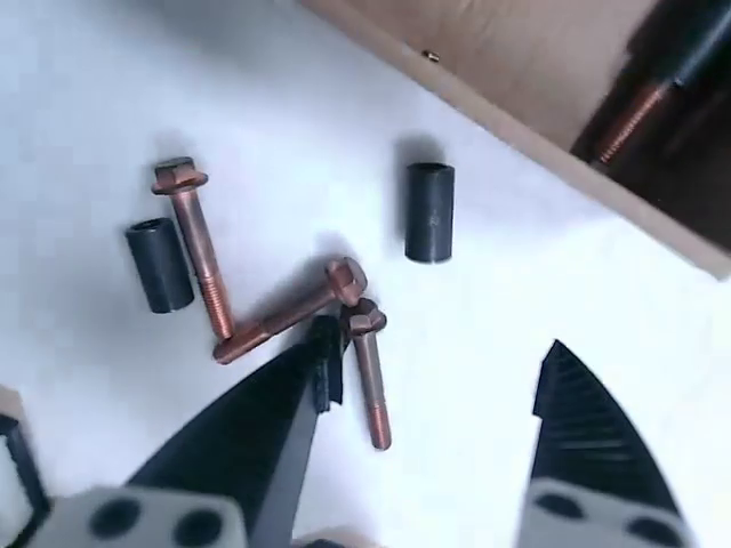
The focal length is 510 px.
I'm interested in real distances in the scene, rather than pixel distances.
Measured point to point, the point at column 459, row 351 and the point at column 201, row 277 are 10.9 cm apart.
In this image, the depth of the point at column 447, row 153 is roughly 18.7 cm.
Of the point at column 428, row 418 and the point at column 603, row 521, the one sitting further away is the point at column 428, row 418.
From the camera's viewpoint, the farther of the point at column 459, row 351 and the cardboard box @ column 491, row 69 is the point at column 459, row 351.
The point at column 21, row 106 is at a depth of 18.4 cm.
The distance between the camera and the point at column 201, row 277 comes out to 19.7 cm.
The camera is separated from the point at column 114, row 249 by 20.4 cm.
The distance of the point at column 428, row 418 from the cardboard box @ column 491, row 69 is about 14.7 cm.
